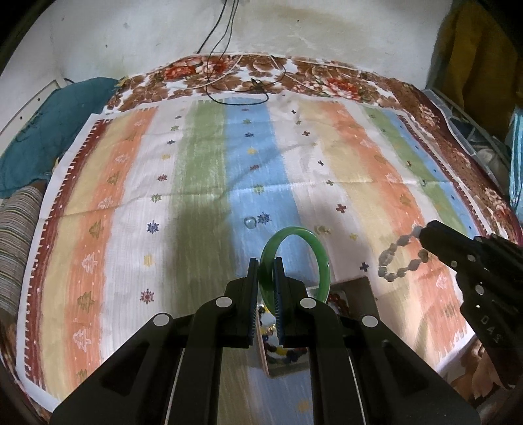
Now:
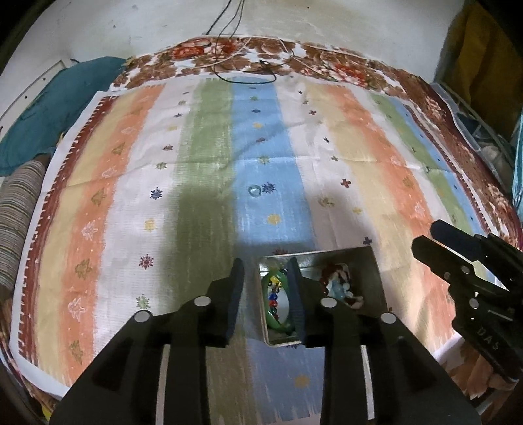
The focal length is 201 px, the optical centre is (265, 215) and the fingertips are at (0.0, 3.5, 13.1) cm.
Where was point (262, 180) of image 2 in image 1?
[257, 211]
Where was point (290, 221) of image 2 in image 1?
[287, 253]
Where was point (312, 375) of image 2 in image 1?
[311, 399]
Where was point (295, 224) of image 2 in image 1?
[291, 255]
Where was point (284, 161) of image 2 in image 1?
[279, 189]
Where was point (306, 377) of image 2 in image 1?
[307, 402]
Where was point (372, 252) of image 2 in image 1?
[369, 279]
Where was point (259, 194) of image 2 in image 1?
[255, 226]
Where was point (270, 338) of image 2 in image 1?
[270, 370]
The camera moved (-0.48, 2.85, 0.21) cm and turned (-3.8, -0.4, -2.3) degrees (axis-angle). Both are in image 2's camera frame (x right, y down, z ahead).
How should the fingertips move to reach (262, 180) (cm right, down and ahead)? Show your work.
In image 1: (257, 211)
Lens distortion: small
With the camera's turn undone = (257, 211) rotated by (3.8, 0.4, 2.3) degrees = (259, 197)
Disparity in y = 197 − 180 = 17 px
Pixels from centre = 197 − 215 = -18 px
Depth = (focal length × move down − pixels from centre × move ahead) / disparity = (201 × 2.85 − (-18) × 0.21) / 17 = (572.85 − (-3.78)) / 17 = 576.63 / 17 = 33.9 cm
Right of the camera = (x − centre x) × depth / focal length = (262 − 265) × 33.9 / 201 = -0.5 cm
Down from the camera = (y − centre y) × depth / focal length = (180 − 215) × 33.9 / 201 = -5.9 cm
Offset = (right, down, depth) − fingertips = (-0.5, -5.9, 33.9) − (0.0, 3.5, 13.1) = (-0.5, -9.4, 20.8) cm
Between the fingers? no
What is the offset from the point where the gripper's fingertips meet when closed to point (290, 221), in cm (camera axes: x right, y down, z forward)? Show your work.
In image 1: (287, 253)
Lens distortion: small
With the camera's turn undone = (287, 253) rotated by (3.8, 0.4, 2.3) degrees = (287, 240)
Disparity in y = 240 − 221 = 19 px
Pixels from centre = 240 − 215 = 25 px
Depth = (focal length × move down − pixels from centre × move ahead) / disparity = (201 × 2.85 − 25 × 0.21) / 19 = (572.85 − 5.25) / 19 = 567.6 / 19 = 29.9 cm
Right of the camera = (x − centre x) × depth / focal length = (290 − 265) × 29.9 / 201 = 3.7 cm
Down from the camera = (y − centre y) × depth / focal length = (221 − 215) × 29.9 / 201 = 0.9 cm
Offset = (right, down, depth) − fingertips = (3.7, 0.9, 29.9) − (0.0, 3.5, 13.1) = (3.7, -2.6, 16.8) cm
Between the fingers? no
